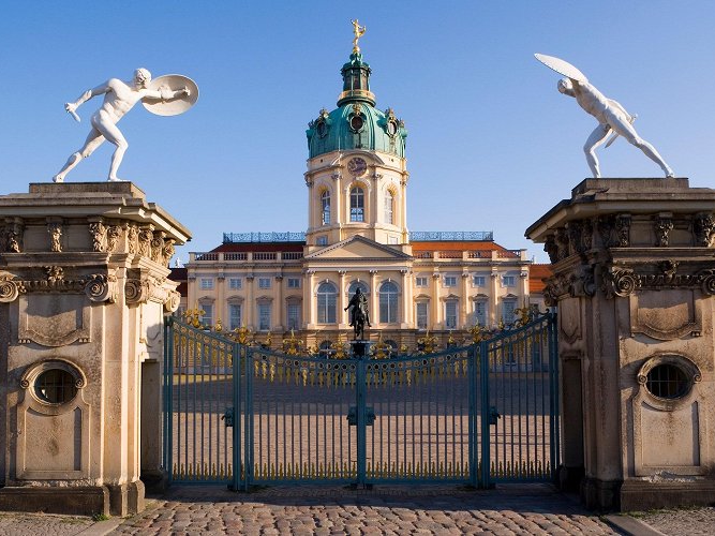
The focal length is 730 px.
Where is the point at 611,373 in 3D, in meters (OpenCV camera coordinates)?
(2.82, 1.17, 8.14)

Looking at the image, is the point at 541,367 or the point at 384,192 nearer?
the point at 541,367

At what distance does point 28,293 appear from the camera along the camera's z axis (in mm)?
8044

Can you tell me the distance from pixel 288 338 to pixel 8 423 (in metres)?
55.2

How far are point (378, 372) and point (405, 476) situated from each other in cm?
137

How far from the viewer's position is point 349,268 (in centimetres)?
6284

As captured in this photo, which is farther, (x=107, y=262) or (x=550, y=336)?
(x=550, y=336)

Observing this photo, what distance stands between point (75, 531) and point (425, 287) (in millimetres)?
59082

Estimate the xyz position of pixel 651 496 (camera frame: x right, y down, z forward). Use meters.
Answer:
(3.17, 2.47, 7.94)

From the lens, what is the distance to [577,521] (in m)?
7.76

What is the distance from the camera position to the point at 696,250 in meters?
8.02

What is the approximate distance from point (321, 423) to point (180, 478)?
8128mm

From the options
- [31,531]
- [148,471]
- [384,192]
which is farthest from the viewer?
[384,192]

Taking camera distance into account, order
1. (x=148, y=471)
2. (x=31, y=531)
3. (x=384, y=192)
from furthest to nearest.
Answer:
(x=384, y=192) > (x=148, y=471) > (x=31, y=531)

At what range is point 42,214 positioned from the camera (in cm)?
787

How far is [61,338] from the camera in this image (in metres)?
8.04

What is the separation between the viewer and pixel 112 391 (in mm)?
8092

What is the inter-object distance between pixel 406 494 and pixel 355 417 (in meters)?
1.14

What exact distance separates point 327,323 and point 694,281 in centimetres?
5571

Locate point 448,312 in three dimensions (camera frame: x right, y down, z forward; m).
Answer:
(8.21, 4.01, 66.08)

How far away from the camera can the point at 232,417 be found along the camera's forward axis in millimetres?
9251

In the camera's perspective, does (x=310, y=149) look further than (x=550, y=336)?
Yes

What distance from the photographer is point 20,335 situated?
26.2 feet
